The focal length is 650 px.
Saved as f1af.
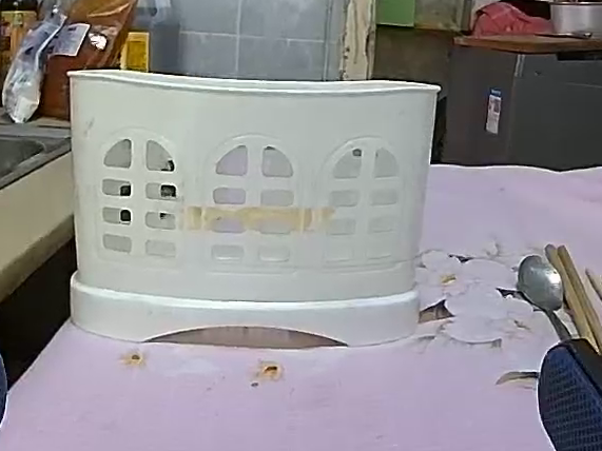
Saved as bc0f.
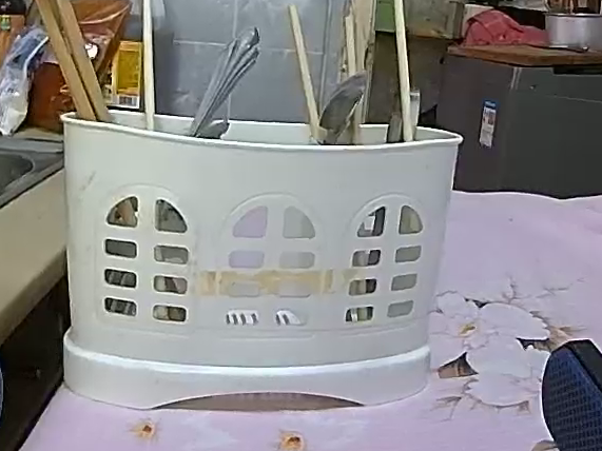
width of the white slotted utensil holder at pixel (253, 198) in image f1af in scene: 5 inches
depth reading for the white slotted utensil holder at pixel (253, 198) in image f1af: 12 inches
